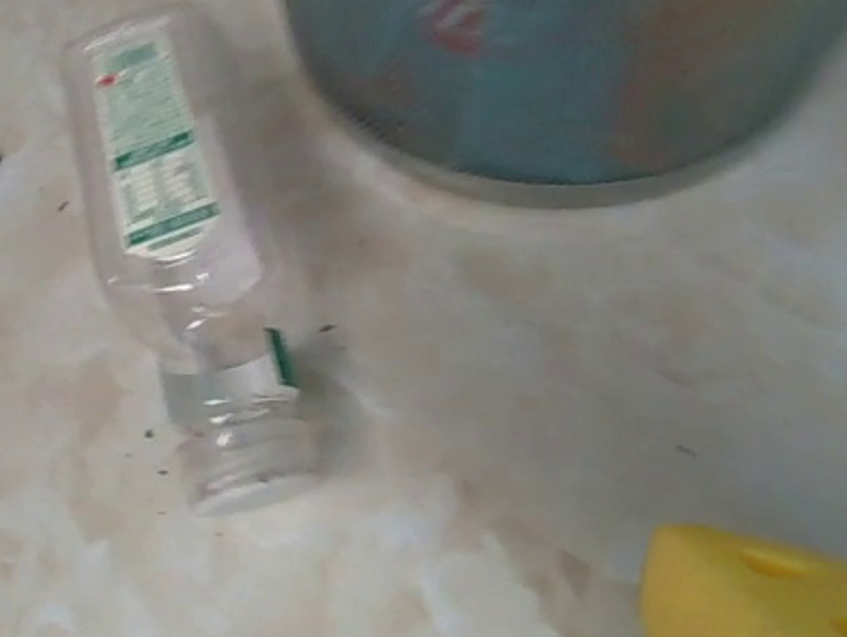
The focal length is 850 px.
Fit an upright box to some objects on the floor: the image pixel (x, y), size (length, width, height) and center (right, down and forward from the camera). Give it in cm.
- clear plastic bottle: [160, 130]; [15.3, 5.4, 6.7]; [-7.4, -1.6, 26.5] cm

